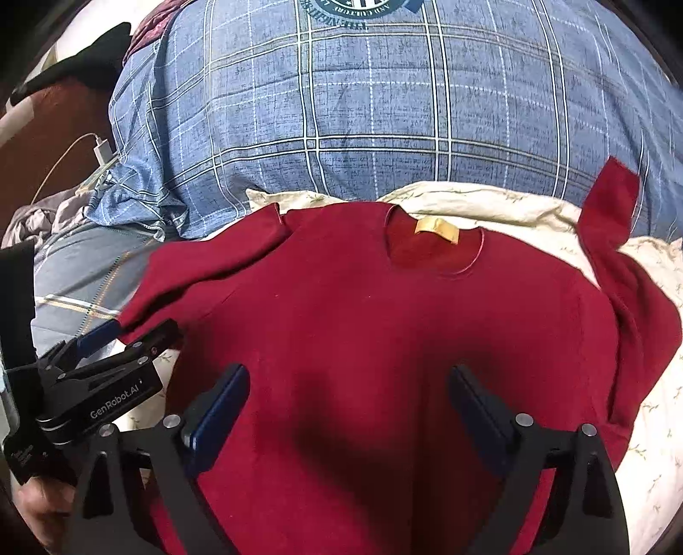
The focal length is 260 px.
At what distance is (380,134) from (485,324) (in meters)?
0.232

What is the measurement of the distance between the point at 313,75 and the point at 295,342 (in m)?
0.298

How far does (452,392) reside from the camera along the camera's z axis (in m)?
0.099

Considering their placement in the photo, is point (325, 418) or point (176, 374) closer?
point (325, 418)

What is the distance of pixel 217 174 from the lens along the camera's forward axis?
0.300 m

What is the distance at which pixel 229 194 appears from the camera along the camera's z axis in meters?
0.324

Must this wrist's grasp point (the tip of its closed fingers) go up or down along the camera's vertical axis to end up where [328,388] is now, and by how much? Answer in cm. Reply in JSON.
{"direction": "down", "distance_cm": 2.4}

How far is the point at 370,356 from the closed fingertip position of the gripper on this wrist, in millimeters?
39

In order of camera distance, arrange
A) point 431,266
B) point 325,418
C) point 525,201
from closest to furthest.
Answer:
1. point 325,418
2. point 431,266
3. point 525,201

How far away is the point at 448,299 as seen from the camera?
0.186 m

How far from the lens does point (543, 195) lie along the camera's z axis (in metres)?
0.254

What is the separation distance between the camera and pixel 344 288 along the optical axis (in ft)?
0.666

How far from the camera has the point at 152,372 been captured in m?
0.129

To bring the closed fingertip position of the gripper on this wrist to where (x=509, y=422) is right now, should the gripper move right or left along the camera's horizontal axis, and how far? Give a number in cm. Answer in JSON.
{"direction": "right", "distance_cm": 5.2}

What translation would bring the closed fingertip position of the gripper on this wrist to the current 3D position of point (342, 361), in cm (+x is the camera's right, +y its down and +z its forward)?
(-0.3, 0.9, 3.5)

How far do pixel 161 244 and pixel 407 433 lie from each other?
407 mm

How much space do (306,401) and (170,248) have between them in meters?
0.268

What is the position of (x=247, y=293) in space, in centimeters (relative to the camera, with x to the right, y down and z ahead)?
(-8.4, 0.3, 21.3)

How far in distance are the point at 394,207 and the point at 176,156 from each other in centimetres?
32.9

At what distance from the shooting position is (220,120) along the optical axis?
0.264m

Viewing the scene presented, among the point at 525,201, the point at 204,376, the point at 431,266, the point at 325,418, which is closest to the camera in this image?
the point at 325,418

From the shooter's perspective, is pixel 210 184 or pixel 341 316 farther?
pixel 210 184

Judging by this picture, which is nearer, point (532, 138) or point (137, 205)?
point (532, 138)

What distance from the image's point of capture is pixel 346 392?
150 millimetres

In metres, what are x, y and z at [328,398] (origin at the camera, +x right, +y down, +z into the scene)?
(-0.011, 0.066, 0.149)

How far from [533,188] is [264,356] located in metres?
0.357

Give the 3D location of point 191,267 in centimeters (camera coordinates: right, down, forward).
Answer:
(-16.6, -2.5, 24.6)
